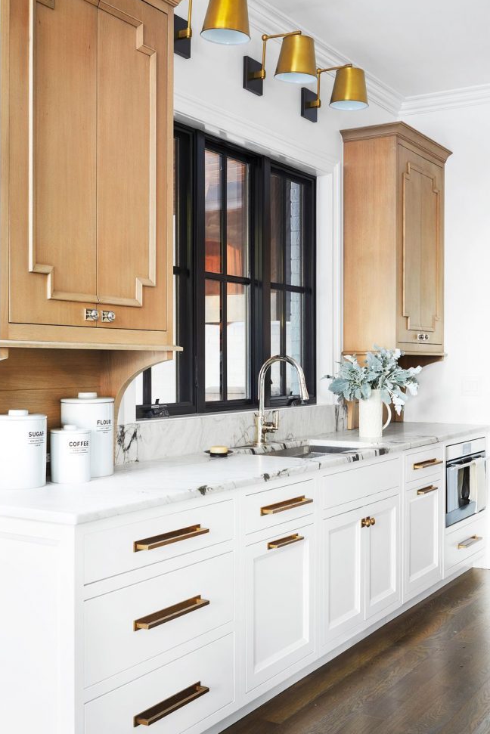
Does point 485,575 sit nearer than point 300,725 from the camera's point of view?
No

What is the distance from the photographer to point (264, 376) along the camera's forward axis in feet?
11.5

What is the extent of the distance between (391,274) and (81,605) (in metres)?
2.80

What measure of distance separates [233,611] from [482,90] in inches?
138

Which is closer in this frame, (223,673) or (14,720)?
(14,720)

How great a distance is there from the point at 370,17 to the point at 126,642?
9.82 feet

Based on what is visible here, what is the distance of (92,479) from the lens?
8.03 ft

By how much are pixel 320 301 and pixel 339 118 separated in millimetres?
1003

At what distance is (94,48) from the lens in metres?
2.25

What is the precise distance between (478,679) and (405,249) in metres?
2.20

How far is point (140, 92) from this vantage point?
241cm

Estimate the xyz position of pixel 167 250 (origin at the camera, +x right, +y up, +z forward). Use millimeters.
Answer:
(-243, 365, 2519)

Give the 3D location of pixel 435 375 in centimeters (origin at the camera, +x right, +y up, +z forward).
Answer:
(114, -5, 485)

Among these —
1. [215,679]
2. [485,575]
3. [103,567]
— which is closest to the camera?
[103,567]

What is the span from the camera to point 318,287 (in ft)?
14.2

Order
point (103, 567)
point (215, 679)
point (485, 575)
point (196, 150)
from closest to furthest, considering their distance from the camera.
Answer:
point (103, 567)
point (215, 679)
point (196, 150)
point (485, 575)

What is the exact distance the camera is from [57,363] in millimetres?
2561

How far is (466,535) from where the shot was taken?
4.41 metres

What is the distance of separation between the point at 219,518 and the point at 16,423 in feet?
2.19

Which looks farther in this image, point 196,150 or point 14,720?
point 196,150

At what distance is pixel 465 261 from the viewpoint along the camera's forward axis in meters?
4.75

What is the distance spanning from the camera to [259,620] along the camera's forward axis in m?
2.64

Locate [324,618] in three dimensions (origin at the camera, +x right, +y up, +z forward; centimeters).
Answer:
(30, -94, 303)
